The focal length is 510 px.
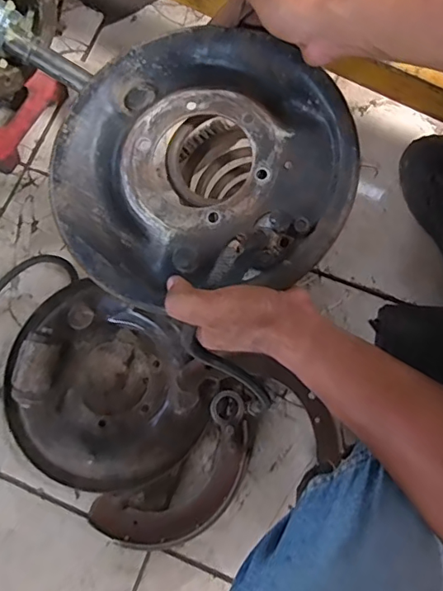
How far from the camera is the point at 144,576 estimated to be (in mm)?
721

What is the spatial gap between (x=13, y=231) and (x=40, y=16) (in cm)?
35.9

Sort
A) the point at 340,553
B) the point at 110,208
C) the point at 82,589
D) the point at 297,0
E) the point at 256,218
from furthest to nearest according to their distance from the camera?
1. the point at 82,589
2. the point at 110,208
3. the point at 256,218
4. the point at 297,0
5. the point at 340,553

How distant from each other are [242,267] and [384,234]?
381 mm

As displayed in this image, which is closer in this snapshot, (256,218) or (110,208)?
(256,218)

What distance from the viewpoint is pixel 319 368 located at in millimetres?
374

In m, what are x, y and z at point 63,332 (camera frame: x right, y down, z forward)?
(-0.203, 0.040, 0.710)

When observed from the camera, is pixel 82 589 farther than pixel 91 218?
Yes

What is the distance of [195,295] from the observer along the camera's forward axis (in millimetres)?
391

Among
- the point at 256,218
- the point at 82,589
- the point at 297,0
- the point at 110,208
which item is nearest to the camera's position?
the point at 297,0

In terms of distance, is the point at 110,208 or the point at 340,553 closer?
the point at 340,553

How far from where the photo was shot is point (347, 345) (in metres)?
0.378

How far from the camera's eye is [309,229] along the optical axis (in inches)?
16.41

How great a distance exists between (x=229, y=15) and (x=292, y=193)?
0.615ft

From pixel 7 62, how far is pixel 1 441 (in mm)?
497

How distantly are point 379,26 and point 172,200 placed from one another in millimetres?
223

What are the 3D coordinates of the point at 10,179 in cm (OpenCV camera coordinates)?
(-32.8, -18.9, 82.1)

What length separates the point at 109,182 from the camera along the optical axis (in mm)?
483

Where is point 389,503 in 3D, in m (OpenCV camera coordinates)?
(0.112, 0.132, 0.351)

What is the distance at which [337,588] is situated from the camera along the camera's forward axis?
312 mm

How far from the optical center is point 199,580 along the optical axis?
714 mm

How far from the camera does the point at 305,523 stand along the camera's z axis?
1.159ft

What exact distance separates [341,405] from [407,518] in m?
0.079
